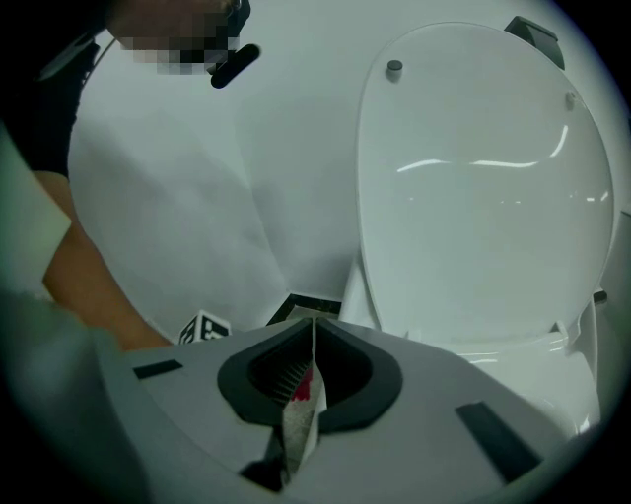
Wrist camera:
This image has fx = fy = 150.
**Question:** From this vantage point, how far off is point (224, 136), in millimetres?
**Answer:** Roughly 447 millimetres.

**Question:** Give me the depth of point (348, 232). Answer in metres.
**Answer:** 0.524 metres or so.

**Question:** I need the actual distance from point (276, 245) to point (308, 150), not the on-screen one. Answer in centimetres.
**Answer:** It comes to 41.4 centimetres.

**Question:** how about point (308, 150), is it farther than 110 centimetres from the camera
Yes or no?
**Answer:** no

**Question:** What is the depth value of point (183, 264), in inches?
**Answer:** Estimated at 14.7 inches.

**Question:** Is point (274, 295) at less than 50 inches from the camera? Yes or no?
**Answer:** yes

